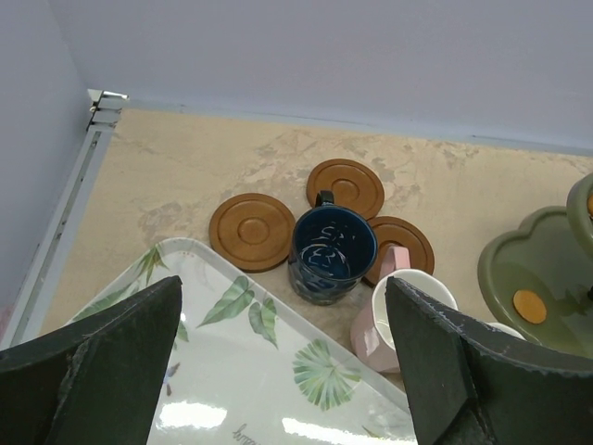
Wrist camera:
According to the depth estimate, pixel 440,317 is 99 mm from the camera.
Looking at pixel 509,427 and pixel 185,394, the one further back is pixel 185,394.
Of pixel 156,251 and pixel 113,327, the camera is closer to pixel 113,327.
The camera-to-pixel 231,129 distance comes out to 545 mm.
